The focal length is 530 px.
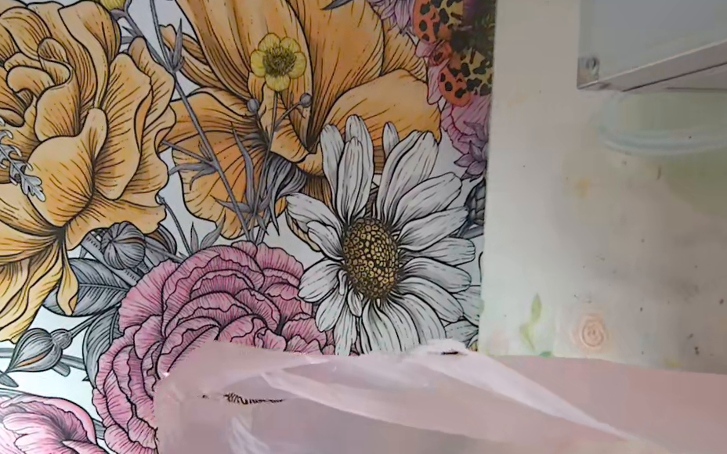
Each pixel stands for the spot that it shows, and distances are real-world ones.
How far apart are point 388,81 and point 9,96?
416 millimetres

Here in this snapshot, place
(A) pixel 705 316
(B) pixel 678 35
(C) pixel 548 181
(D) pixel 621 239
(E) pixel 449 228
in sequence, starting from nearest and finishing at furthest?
(B) pixel 678 35 → (A) pixel 705 316 → (D) pixel 621 239 → (C) pixel 548 181 → (E) pixel 449 228

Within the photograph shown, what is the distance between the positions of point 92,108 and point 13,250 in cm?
16.3

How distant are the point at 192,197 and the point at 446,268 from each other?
34.6 centimetres

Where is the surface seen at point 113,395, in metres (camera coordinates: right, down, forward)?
(-0.297, 0.186, 0.573)

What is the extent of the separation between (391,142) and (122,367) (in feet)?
1.350

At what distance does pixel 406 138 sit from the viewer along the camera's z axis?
68.4 centimetres

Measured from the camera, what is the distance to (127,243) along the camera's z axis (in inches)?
22.25

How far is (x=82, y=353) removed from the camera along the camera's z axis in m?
0.555

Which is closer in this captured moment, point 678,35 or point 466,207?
point 678,35

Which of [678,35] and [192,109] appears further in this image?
[192,109]

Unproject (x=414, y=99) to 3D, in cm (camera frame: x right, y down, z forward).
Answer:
(5.7, -14.1, 68.4)

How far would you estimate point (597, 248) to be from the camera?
1.720ft

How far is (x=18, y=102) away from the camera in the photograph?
20.24 inches

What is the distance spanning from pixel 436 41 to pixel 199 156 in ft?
1.041

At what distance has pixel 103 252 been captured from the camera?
1.825 feet

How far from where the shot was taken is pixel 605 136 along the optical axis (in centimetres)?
51.7

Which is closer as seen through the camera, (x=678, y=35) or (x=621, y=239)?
(x=678, y=35)

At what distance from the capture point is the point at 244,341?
2.065 ft

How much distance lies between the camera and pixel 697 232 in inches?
17.28

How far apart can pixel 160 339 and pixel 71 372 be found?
4.11 inches

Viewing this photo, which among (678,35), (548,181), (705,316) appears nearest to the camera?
(678,35)

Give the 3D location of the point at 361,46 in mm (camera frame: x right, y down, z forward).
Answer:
(-8, -193, 650)
